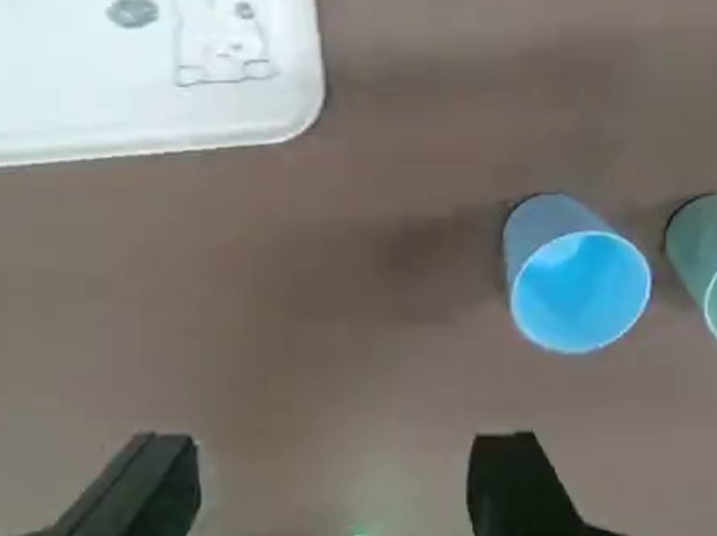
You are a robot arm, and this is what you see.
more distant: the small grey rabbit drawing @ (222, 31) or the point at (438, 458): The point at (438, 458)
